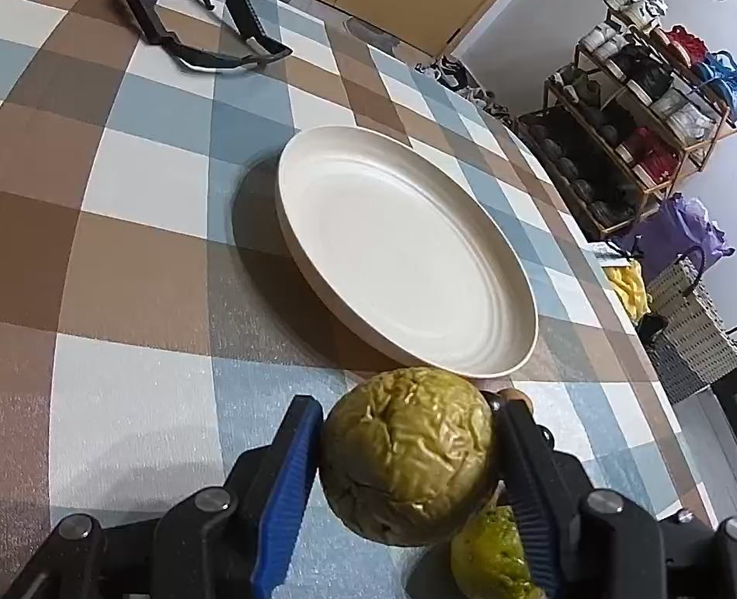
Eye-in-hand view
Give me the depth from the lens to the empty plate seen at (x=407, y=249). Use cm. 31.3 centimeters
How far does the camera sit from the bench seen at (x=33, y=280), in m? 0.156 meters
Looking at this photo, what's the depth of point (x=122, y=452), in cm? 14.5 centimeters
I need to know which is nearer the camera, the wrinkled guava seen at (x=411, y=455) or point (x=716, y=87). The wrinkled guava seen at (x=411, y=455)
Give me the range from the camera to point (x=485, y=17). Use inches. 92.1 inches
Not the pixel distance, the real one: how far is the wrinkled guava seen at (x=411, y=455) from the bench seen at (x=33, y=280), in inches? 6.3 inches
